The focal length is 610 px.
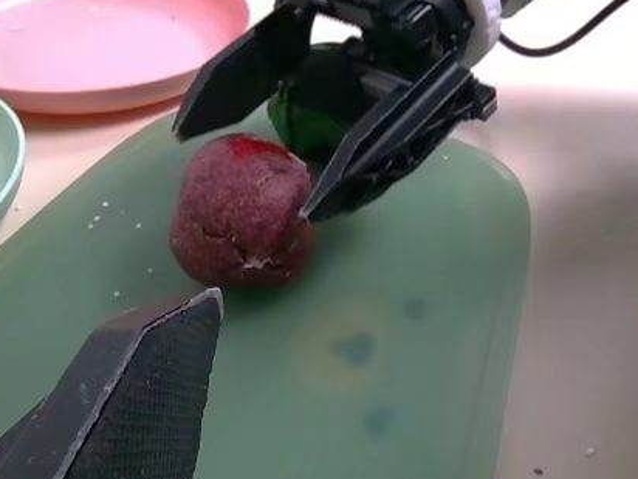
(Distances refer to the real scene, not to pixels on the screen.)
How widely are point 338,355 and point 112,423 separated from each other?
15.7 centimetres

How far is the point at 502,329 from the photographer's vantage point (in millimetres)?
228

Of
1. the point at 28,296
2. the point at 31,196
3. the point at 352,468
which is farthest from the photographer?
the point at 31,196

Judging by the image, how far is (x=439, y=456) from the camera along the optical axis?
7.44 inches

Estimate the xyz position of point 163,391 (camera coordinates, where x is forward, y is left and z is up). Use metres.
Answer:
(0.079, 0.019, -0.019)

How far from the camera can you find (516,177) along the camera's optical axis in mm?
302

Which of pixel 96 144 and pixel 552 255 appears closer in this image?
pixel 552 255

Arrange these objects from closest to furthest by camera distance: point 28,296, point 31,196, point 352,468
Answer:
point 352,468 → point 28,296 → point 31,196

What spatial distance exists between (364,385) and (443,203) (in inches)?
4.17

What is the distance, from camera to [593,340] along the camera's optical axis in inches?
8.80

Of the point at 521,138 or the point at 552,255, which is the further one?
the point at 521,138

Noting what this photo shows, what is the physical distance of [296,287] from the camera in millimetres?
242

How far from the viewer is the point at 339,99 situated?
258 millimetres

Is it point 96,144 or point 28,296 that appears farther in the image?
point 96,144

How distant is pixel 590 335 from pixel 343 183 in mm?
113

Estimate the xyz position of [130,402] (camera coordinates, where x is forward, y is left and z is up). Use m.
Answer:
(0.070, 0.021, -0.018)

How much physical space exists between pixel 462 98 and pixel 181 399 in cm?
16.6

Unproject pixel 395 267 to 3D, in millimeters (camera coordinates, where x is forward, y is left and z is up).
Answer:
(250, -32, -11)

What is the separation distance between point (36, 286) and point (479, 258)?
177 mm

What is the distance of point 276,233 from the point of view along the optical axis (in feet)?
0.698

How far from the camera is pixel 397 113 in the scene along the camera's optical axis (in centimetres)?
20.6

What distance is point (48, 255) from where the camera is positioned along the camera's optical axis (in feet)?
0.852

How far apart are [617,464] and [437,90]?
0.137 m
